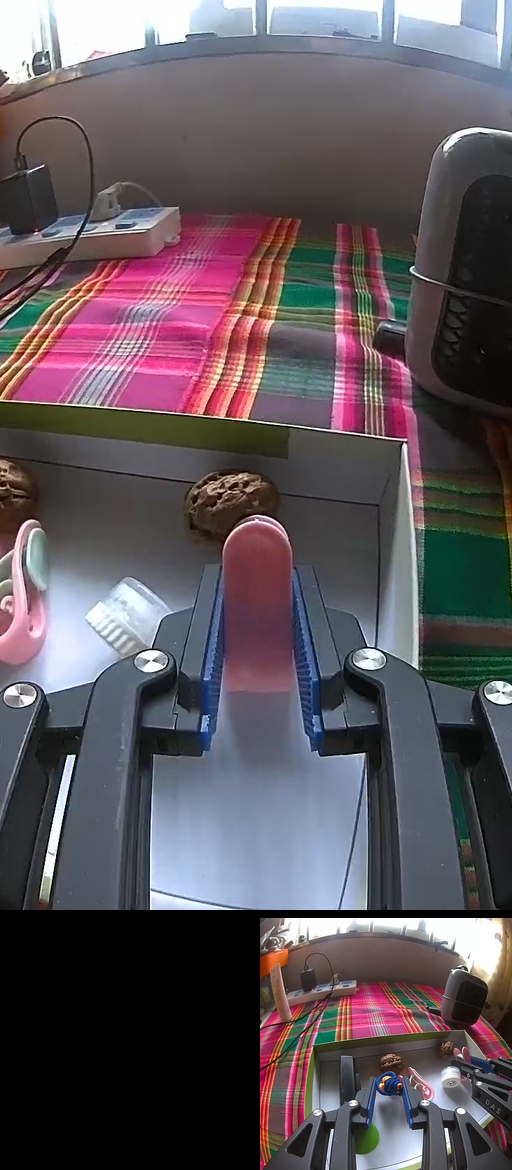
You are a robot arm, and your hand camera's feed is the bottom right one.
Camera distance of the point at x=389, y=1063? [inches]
5.3 in.
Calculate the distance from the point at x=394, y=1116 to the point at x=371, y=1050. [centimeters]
8.8 cm.
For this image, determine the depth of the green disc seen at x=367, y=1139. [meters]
0.070 m.
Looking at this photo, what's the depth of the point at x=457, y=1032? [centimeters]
18.0 cm.
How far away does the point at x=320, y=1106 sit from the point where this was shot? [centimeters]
10.8 cm.
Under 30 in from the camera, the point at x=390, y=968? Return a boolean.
True
